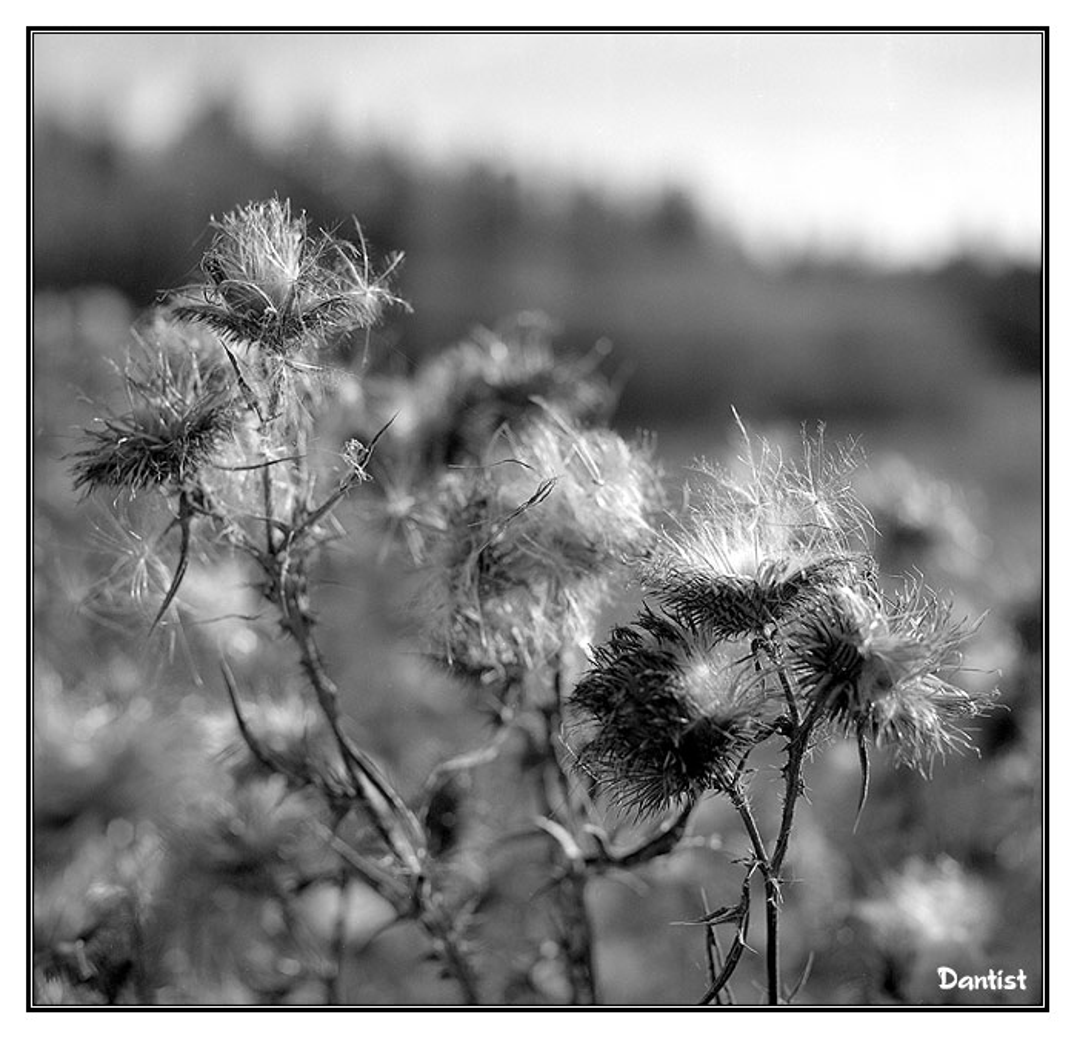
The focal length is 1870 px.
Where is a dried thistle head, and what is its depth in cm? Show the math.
Location: (533, 545)
Opposite edges: (446, 659), (619, 437)
Span in the image = sqrt((619 - 446)^2 + (659 - 437)^2) = 281 px
True span ≈ 6.0 cm
Distance from the camera = focal length * true span / span in the image = 1870 * 6.0 / 281 = 39.9 cm
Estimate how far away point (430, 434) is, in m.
0.450
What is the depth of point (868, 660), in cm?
35.4
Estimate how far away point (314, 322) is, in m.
0.375
